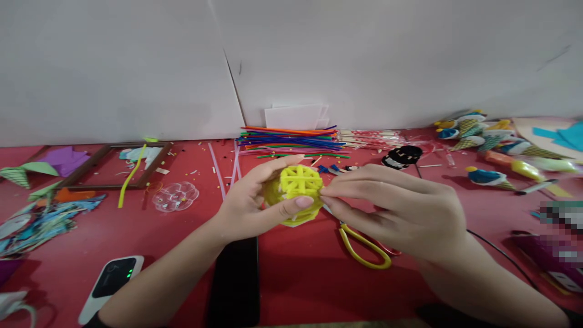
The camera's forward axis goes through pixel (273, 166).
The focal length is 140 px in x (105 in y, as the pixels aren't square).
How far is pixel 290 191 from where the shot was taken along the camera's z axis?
135mm

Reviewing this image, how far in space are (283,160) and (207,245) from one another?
149mm

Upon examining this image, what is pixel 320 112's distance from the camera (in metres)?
0.427

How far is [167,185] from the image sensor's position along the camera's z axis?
393mm

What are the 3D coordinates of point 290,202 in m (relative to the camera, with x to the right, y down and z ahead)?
(0.016, 0.044, 0.131)

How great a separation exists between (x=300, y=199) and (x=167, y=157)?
51.4 centimetres

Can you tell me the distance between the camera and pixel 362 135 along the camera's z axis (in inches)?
19.71

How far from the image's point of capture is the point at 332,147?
1.540ft

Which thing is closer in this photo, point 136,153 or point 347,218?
point 347,218

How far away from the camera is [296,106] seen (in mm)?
415

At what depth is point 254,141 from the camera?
0.472m

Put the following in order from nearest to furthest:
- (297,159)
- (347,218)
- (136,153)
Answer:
(347,218) → (297,159) → (136,153)

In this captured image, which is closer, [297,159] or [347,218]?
[347,218]

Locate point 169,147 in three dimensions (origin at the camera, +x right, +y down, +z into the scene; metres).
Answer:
(-0.360, -0.087, 0.495)

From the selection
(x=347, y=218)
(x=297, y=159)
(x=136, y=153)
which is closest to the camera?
(x=347, y=218)

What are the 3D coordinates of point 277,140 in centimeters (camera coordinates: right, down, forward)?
(1.3, -11.4, 46.9)

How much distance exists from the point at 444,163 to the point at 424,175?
9.7 cm

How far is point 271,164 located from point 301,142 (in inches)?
13.32

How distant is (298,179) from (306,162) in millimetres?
306

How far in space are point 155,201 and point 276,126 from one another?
0.427m

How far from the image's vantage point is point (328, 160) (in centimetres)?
44.1

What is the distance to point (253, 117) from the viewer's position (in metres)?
0.450
